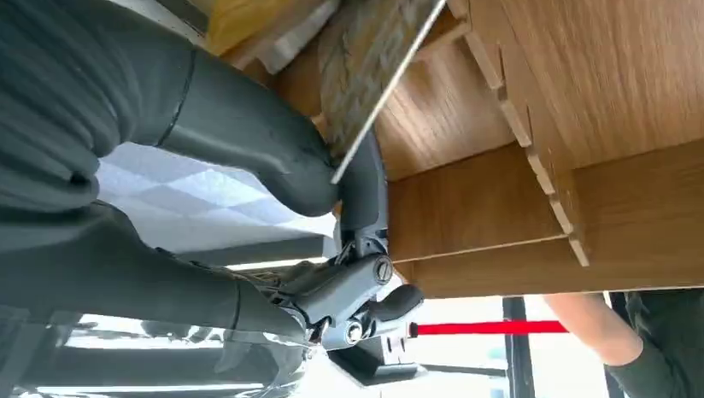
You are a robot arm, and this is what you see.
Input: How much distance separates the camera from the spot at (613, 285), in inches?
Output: 6.4 in
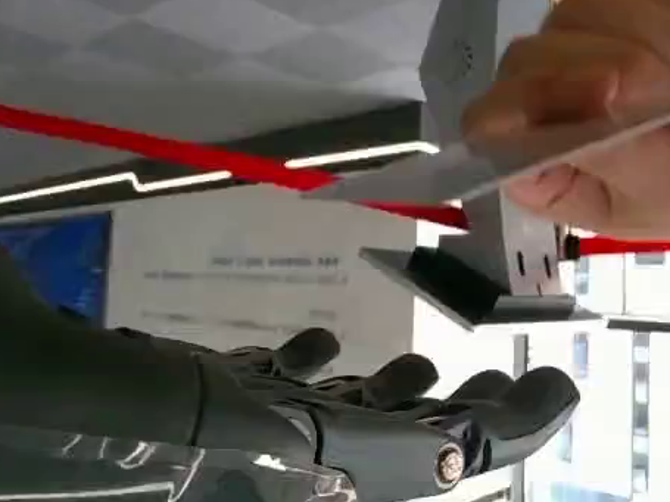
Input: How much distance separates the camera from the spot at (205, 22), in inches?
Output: 93.4 in
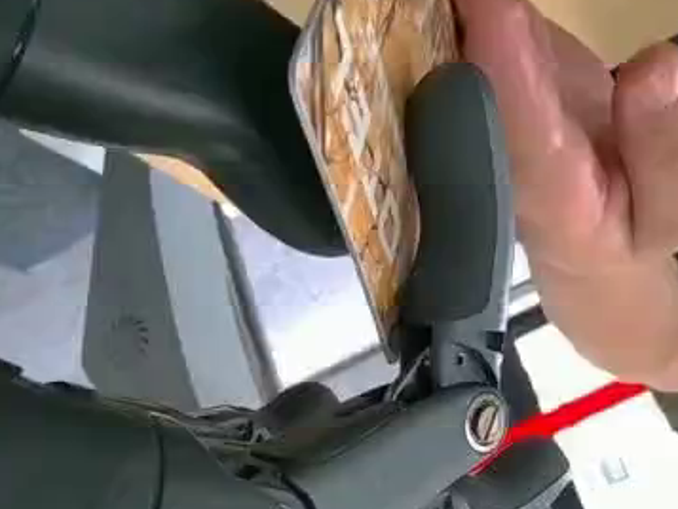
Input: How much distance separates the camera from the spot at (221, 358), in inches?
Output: 56.6 in
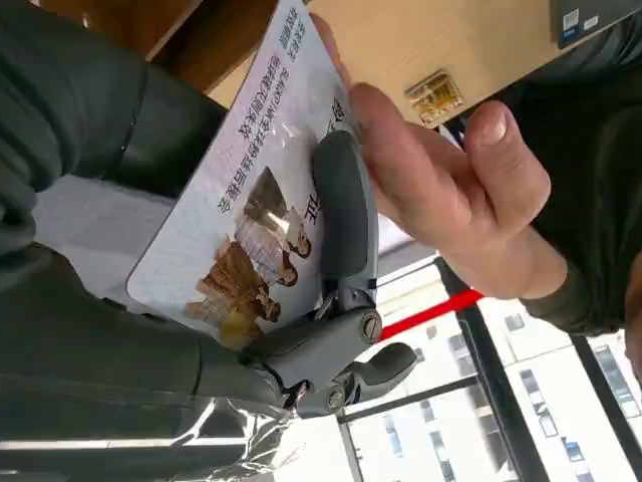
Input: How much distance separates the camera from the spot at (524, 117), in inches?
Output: 31.3 in
